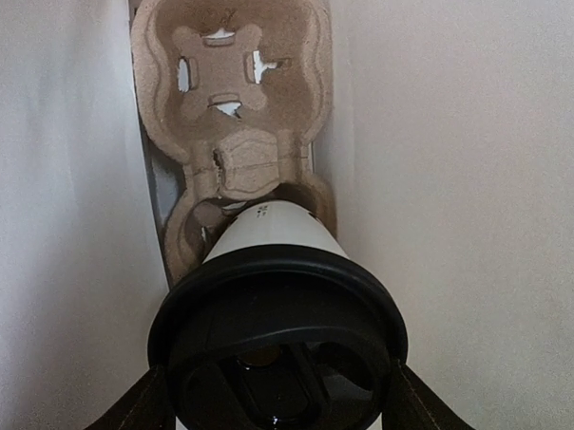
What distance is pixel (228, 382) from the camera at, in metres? 0.091 metres
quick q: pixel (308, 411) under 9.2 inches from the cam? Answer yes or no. yes
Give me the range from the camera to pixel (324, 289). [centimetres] 9.5 centimetres
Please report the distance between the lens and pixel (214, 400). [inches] 3.6 inches
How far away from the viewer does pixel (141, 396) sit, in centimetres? 7.1 centimetres
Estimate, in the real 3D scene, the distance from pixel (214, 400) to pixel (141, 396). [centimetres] 2.8 centimetres
